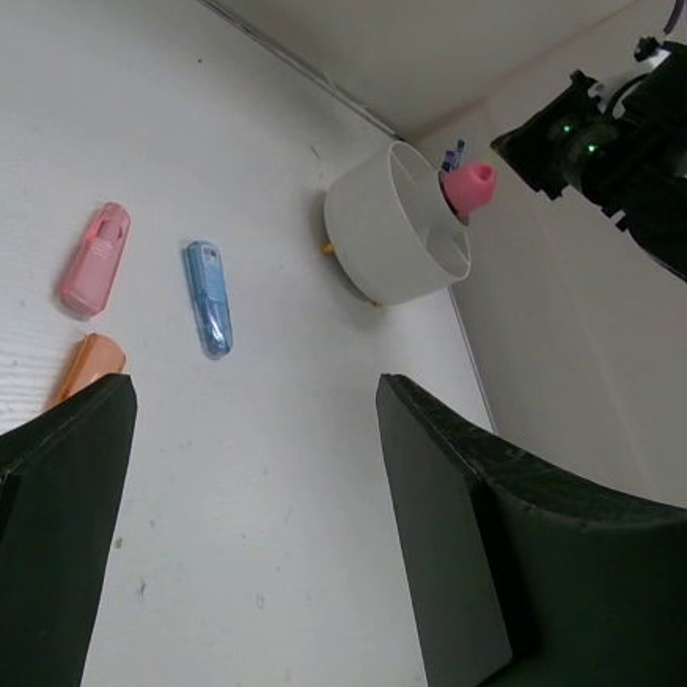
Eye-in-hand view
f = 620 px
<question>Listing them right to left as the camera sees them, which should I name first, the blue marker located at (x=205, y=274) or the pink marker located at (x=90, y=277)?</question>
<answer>The blue marker</answer>
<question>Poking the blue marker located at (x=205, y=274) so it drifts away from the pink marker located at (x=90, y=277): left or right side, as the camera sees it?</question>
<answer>Left</answer>
